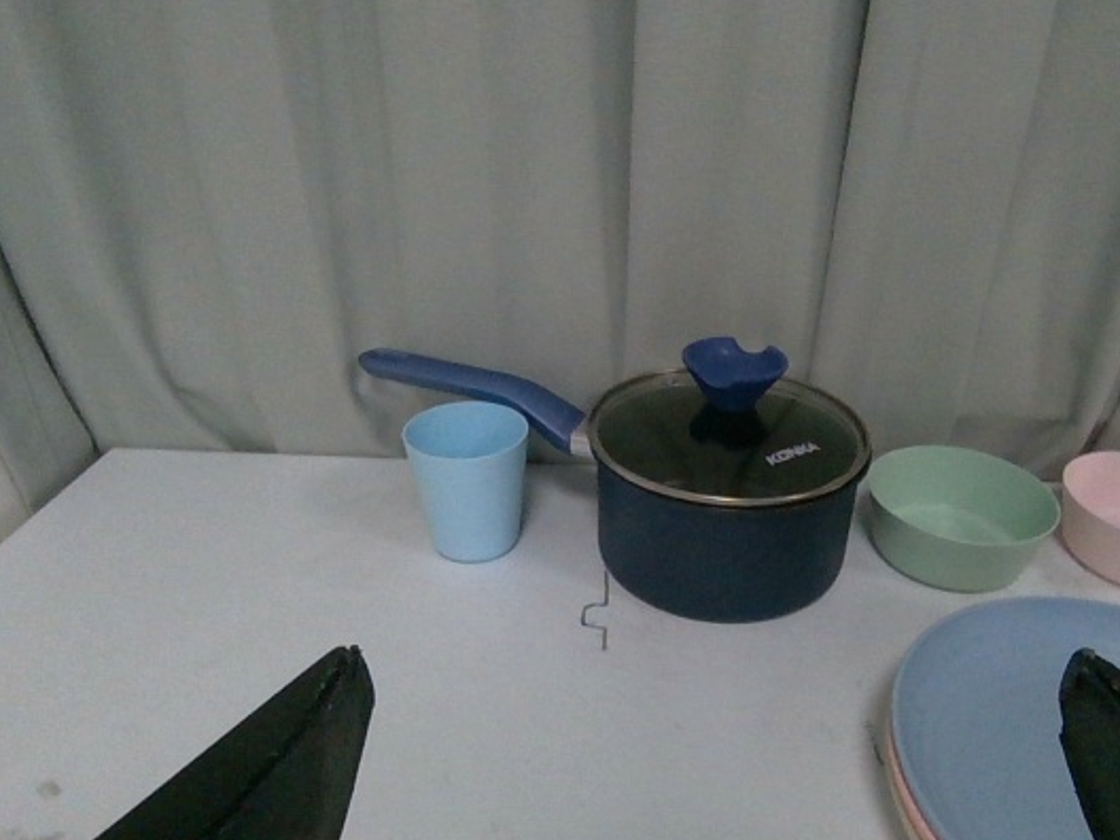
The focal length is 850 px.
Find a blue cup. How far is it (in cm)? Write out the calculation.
Position in the image: (455, 495)
Endpoints: (465, 401), (465, 561)
Apparent size = 561 - 401 = 160 px
Real size ~ 10.3 cm
Depth = focal length * real size / apparent size = 850 * 10.3 / 160 = 54.7 cm
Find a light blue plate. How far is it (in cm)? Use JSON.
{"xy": [976, 681], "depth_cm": 43.7}
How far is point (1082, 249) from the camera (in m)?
0.54
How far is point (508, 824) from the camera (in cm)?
38.0
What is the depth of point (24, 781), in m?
0.40
